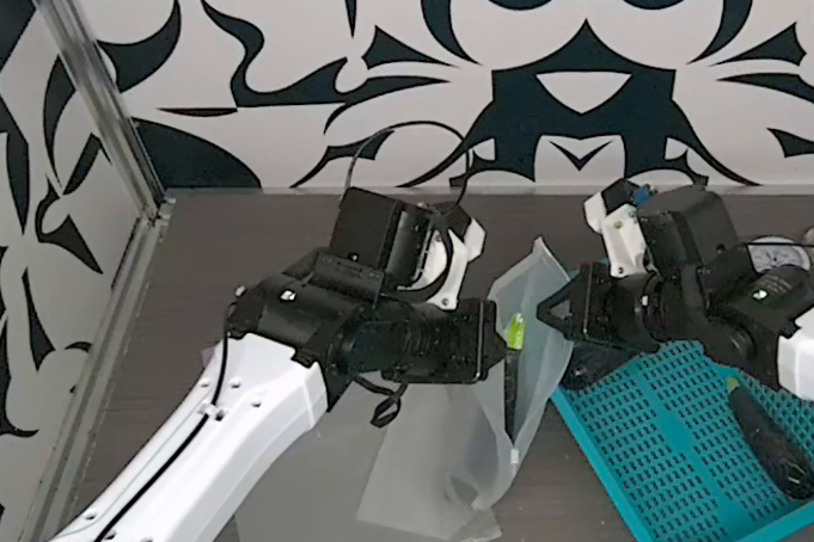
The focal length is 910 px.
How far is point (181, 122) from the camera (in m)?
1.170
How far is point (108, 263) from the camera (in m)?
1.145
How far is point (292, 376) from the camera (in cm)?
52.3
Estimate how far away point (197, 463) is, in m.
0.478
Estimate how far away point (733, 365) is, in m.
0.635
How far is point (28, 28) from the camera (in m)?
0.996
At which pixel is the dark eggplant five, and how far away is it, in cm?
(787, 461), 93.1 cm
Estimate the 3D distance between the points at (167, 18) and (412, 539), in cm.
66.0
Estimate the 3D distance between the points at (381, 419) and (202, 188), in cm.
69.9
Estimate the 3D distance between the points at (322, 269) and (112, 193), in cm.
74.0
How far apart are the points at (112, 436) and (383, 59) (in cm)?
53.0
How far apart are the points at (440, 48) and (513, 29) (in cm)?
9.3
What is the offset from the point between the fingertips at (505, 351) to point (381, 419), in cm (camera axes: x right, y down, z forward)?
-8.7, 4.2, -12.4
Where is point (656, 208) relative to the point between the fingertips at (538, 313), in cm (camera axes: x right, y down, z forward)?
8.8, -8.3, -17.2
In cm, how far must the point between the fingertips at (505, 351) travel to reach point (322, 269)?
22.8
